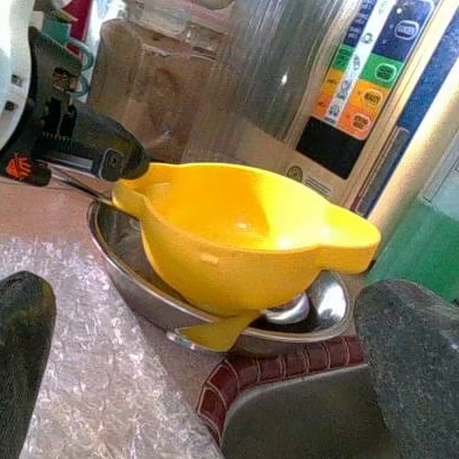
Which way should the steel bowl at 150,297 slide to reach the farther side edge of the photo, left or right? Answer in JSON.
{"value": "right"}

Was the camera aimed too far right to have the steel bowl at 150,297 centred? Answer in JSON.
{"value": "yes"}

